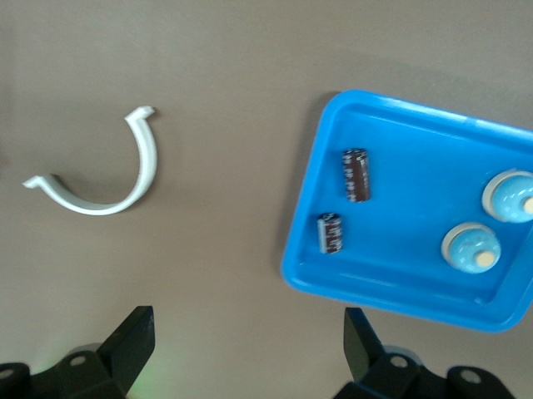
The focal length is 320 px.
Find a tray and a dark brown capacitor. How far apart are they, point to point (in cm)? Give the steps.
Tray: pixel (434, 158), depth ≈ 39.9 cm
Dark brown capacitor: pixel (354, 157), depth ≈ 37.7 cm
Difference in the image plane ≈ 10.6 cm
Depth difference = 39.9 - 37.7 = 2.2 cm
Total distance = sqrt(difference in the image plane^2 + depth difference^2) = sqrt(10.6^2 + 2.2^2) = 10.8 cm
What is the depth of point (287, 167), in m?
0.416
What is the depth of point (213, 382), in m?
0.537
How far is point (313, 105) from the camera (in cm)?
39.0
